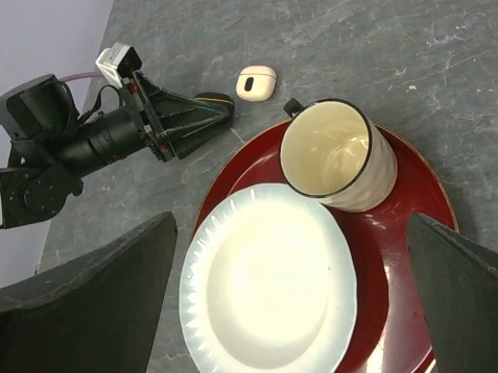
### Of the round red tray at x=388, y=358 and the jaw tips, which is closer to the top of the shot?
the jaw tips

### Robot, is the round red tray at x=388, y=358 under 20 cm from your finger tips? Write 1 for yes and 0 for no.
0

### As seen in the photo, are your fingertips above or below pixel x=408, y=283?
above

